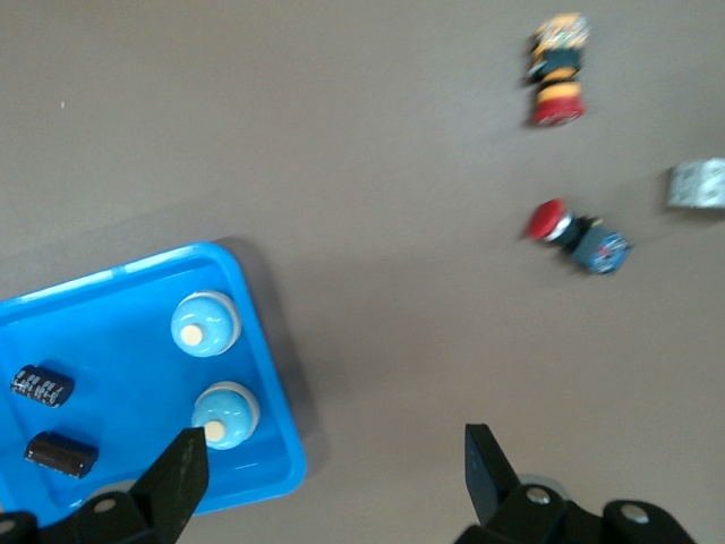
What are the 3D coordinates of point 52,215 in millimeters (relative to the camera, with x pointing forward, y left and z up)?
(431, 310, 57)

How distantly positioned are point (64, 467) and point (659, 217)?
63.2 centimetres

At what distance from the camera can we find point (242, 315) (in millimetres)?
404

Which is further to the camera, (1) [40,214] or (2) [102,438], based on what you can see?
(2) [102,438]

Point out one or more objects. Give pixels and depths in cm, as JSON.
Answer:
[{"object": "bells", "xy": [205, 321], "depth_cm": 39.8}]

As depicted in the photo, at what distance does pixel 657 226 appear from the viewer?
0.394 meters

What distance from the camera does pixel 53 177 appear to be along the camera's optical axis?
424 millimetres

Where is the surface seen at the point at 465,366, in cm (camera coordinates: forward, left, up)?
(43.0, -9.8, -9.1)

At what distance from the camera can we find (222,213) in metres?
0.419

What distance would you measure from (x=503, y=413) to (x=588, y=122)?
0.929ft

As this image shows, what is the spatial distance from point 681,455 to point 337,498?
35.2cm

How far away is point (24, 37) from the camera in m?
0.402

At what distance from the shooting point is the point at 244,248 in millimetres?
424

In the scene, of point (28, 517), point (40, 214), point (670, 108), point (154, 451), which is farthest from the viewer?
point (154, 451)

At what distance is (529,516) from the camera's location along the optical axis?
9.7cm

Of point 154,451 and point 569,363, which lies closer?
point 569,363

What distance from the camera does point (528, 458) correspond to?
444mm

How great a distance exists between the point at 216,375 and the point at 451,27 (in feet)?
1.300
